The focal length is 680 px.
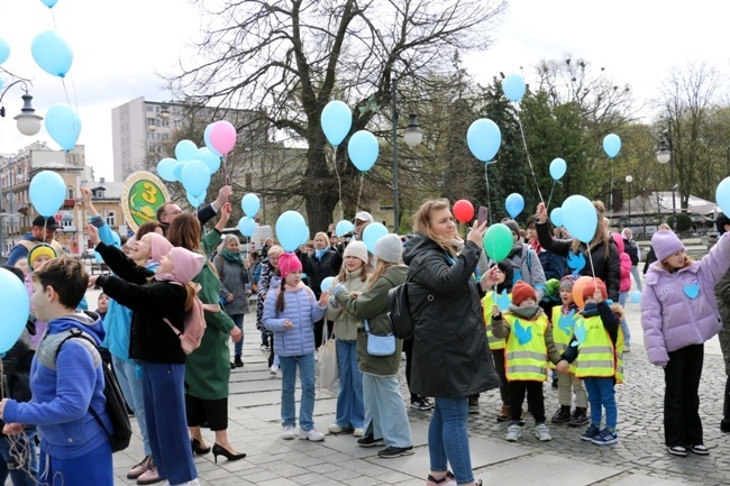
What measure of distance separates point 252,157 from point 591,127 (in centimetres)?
3072

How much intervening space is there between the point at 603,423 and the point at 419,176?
647 inches

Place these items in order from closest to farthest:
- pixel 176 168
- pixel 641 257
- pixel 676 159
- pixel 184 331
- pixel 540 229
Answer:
pixel 184 331 → pixel 540 229 → pixel 176 168 → pixel 641 257 → pixel 676 159

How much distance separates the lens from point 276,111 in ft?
69.2

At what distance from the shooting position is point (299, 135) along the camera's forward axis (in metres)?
22.3

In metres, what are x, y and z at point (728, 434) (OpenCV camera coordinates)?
(3.22, 1.70, 6.06)

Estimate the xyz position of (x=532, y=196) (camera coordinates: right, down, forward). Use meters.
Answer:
(9.83, -2.70, 40.03)

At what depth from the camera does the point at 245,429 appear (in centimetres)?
681

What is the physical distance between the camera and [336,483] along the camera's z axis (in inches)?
201

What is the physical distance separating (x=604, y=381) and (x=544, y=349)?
653 mm

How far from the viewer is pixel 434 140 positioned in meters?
23.8

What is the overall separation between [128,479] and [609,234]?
17.2ft

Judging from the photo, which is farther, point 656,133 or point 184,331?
point 656,133

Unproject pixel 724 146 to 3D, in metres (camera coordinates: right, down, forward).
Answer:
(24.45, -6.56, 46.44)

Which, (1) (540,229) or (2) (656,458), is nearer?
(2) (656,458)

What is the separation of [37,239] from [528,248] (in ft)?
18.2

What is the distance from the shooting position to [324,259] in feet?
33.2

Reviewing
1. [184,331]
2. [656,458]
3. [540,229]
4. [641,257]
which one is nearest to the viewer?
[184,331]

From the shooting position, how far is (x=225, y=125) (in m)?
7.71

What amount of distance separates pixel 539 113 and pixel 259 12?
21.5 meters

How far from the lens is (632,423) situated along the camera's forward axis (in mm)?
6598

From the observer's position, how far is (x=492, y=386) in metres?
4.38

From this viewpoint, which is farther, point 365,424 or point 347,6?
point 347,6
